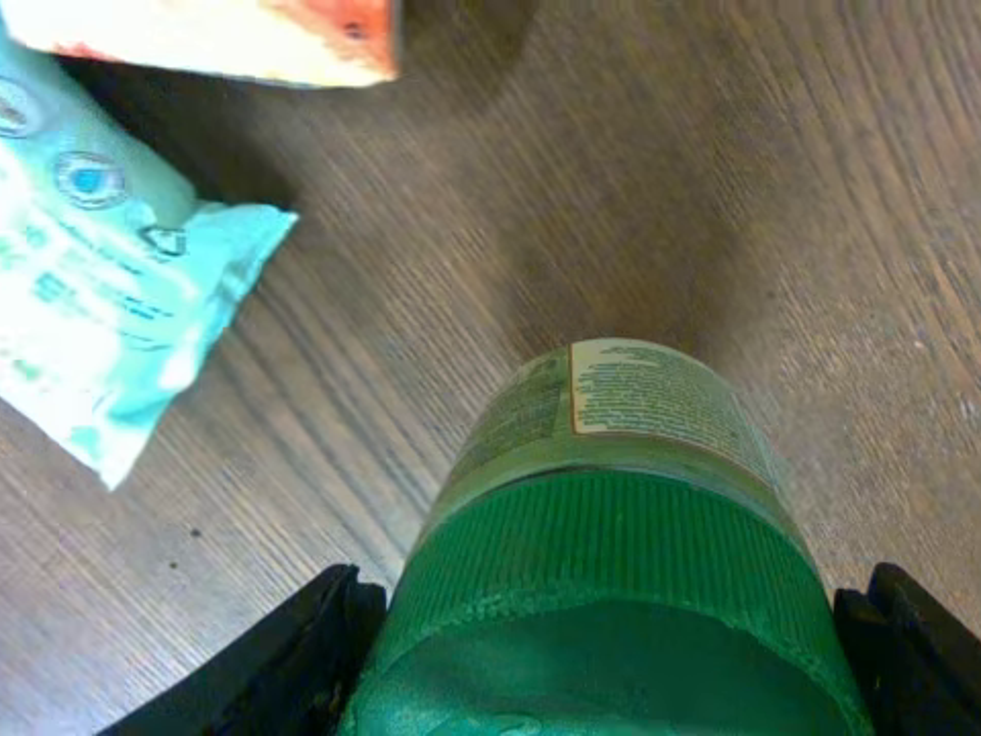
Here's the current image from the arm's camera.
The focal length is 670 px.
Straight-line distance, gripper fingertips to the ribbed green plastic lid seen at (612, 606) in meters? 0.031 m
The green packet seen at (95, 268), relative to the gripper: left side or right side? left
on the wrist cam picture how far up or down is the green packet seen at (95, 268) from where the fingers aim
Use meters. up by 0.033 m
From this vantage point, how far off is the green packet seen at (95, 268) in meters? 0.137 m
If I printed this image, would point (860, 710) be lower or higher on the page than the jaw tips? lower
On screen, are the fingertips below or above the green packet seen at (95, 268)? below
